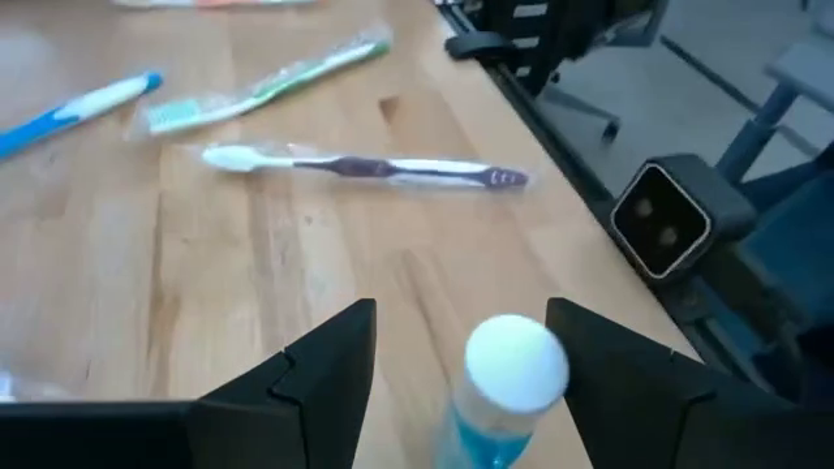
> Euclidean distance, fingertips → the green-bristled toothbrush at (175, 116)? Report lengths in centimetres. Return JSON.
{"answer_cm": 24.2}
